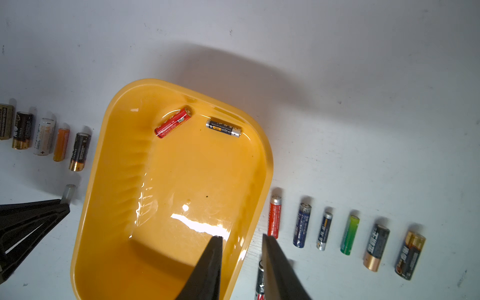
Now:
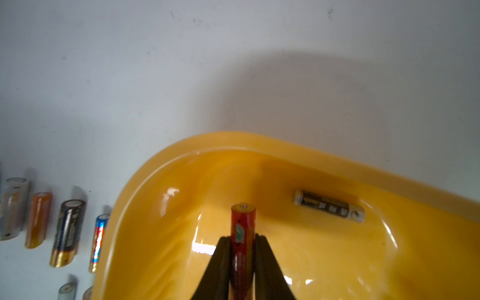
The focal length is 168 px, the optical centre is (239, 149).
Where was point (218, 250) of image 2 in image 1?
on the gripper
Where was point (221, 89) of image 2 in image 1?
[169, 71]
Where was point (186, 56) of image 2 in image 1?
[150, 51]
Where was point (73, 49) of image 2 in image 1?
[84, 42]
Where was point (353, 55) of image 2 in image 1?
[238, 56]
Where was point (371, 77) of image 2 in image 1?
[246, 69]
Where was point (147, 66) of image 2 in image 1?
[128, 55]
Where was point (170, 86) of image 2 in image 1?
[141, 67]
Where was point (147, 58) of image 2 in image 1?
[128, 50]
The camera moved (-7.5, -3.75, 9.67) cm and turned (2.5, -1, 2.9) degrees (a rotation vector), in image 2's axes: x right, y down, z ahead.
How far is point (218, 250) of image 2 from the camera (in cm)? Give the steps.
Match in image 1: it moves with the camera, so can't triangulate
Estimated depth ≈ 8.2 cm
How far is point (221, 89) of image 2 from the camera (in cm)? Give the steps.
Match in image 1: (169, 71)
Lens distortion: small, but non-square pixels can throw off triangulation
Estimated depth ≈ 11.7 cm
